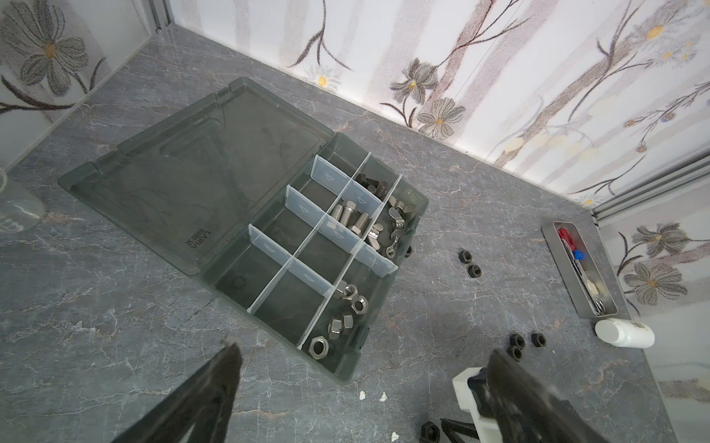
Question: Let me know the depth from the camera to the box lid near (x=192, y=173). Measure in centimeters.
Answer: 35.6 centimeters

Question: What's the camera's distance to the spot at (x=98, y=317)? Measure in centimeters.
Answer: 25.9 centimeters

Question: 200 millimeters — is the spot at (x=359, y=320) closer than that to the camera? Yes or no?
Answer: No

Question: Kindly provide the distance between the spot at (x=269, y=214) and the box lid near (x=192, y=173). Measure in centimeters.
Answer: 12.7 centimeters

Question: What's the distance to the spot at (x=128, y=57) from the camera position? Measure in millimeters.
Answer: 406 millimeters

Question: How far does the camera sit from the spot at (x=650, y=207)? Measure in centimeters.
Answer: 66.5 centimeters

